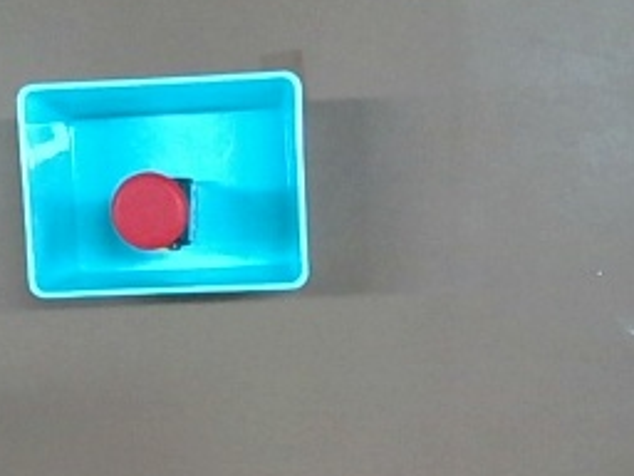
Quick check: the button at 149,211 wider than 100 millimetres?
A) Yes
B) No
B
Which one is more distant from the lens: the button at 149,211 or the box at 258,192?
A) the box
B) the button
A
